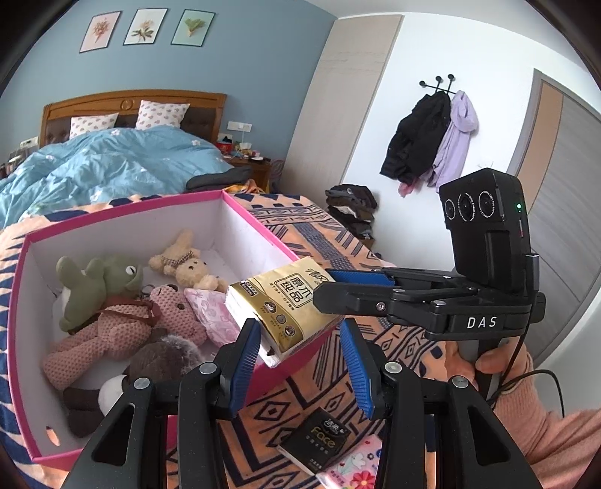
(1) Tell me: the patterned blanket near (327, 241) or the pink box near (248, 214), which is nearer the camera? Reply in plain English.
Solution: The pink box is in front.
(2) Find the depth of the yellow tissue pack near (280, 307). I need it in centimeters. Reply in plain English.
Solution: Around 13.1 cm.
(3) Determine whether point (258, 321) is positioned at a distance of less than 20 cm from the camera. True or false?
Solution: true
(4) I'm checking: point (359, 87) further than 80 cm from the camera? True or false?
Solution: true
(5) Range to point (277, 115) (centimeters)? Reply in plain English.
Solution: About 200.6 cm from the camera.
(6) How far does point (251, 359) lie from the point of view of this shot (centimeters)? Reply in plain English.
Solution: Around 9.4 cm.
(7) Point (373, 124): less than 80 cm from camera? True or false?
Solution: false
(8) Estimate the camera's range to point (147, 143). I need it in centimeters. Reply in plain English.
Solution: Its depth is about 105.8 cm.
